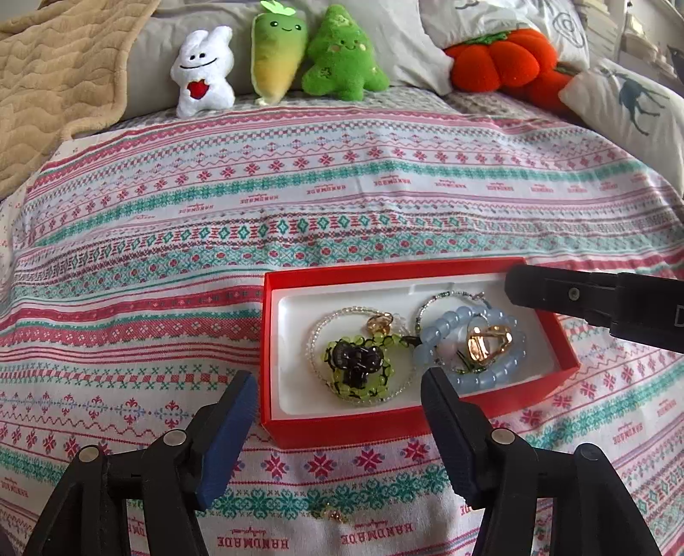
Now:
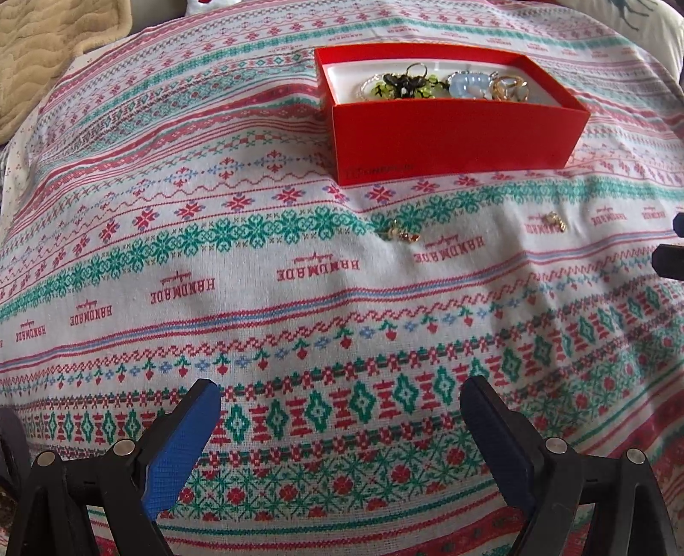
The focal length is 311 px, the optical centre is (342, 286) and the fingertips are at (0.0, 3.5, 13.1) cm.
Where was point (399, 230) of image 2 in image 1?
[331, 510]
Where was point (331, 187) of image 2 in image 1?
[271, 460]
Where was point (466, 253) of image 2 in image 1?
[392, 536]
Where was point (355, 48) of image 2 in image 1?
[316, 272]
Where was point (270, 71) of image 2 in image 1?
[230, 255]
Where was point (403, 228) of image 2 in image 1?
[336, 507]
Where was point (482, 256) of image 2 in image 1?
[408, 540]
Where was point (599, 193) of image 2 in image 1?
[566, 439]
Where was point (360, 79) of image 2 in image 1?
[316, 316]
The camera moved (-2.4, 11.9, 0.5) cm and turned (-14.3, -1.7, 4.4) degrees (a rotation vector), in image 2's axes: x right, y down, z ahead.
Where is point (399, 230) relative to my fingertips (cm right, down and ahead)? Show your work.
In image 1: (331, 510)
Lens distortion: too large to triangulate
Depth by eye ≈ 16.5 cm
Right of the camera = (x - centre x) · depth / focal length = (399 - 342) · 16.5 / 311 = 3.0 cm
Down from the camera = (y - centre y) · depth / focal length = (230 - 286) · 16.5 / 311 = -3.0 cm
From the fingertips = (right, down, depth) - fingertips = (3.0, -3.0, 16.5) - (0.0, 3.5, 13.1) = (3.0, -6.5, 3.4) cm
Between the fingers? no
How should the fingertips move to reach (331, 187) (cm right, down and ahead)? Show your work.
In image 1: (271, 460)
Lens distortion: too large to triangulate
Depth by eye ≈ 17.3 cm
Right of the camera ≈ -0.6 cm
Down from the camera ≈ -5.7 cm
From the fingertips = (right, down, depth) - fingertips = (-0.6, -5.7, 17.3) - (0.0, 3.5, 13.1) = (-0.6, -9.2, 4.2) cm
Between the fingers? no
